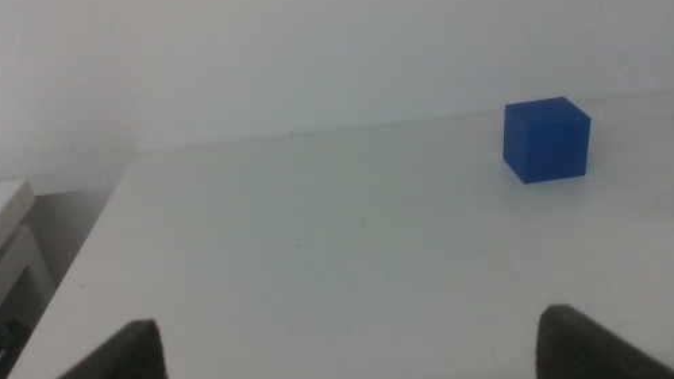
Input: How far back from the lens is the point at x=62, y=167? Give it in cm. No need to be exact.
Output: 67 centimeters
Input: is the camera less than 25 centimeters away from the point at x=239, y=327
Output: nope
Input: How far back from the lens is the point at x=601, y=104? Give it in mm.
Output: 630 millimeters
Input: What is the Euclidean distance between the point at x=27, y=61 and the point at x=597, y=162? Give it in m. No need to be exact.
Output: 0.54 meters
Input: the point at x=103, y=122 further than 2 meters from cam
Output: nope
